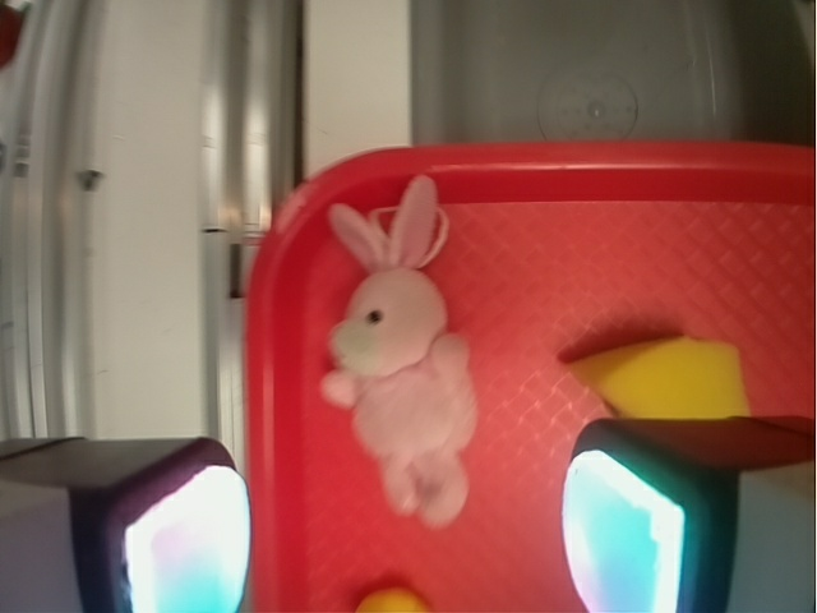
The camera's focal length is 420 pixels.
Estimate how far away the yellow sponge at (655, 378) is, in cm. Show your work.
Real size ≈ 4.7 cm
Endpoints: (578, 378), (741, 378)
Size in pixels = 741 - 578 = 163 px
Distance = focal length · real size / size in pixels = 420 · 4.7 / 163 = 12.1 cm
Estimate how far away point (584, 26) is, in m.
0.15
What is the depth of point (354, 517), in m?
0.17
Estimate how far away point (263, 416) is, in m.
0.15
